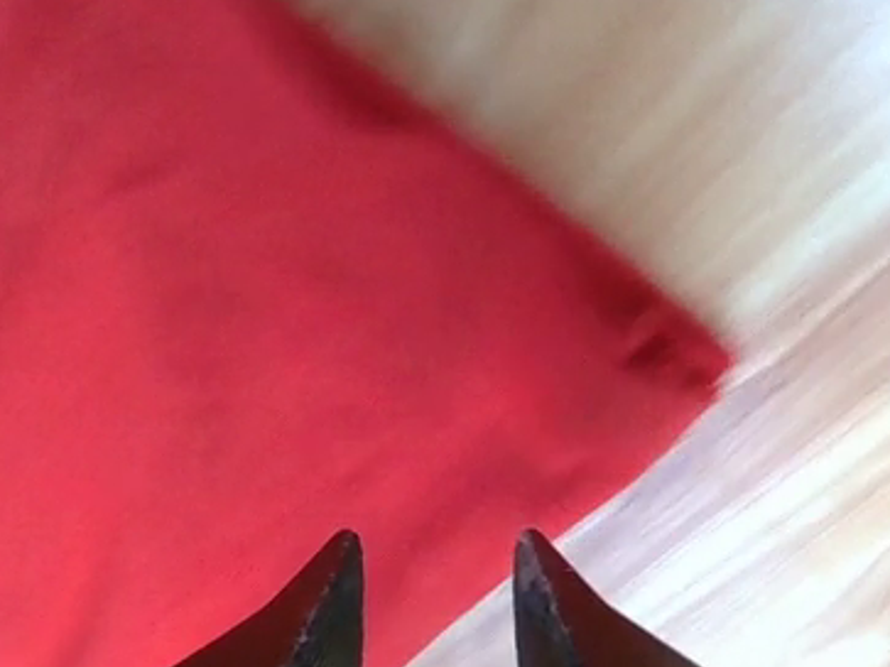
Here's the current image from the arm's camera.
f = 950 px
[INFO] the red cloth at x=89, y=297 left or right of hand: left
[INFO] forward gripper travel left to the red cloth: 4.7 cm
